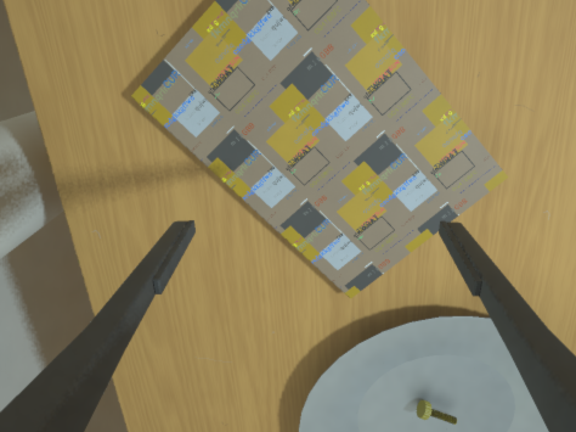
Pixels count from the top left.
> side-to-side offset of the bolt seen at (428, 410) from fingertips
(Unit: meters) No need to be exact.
Just about 0.09 m to the right.
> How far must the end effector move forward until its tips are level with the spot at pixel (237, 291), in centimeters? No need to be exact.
About 12 cm, forward only.
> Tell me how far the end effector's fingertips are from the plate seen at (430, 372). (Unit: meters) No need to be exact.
0.24 m in a straight line.
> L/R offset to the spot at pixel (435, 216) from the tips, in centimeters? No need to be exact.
Approximately 8 cm to the right.
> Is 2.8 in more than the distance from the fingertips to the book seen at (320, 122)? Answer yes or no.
no
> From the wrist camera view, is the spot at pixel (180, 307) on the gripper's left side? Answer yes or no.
yes
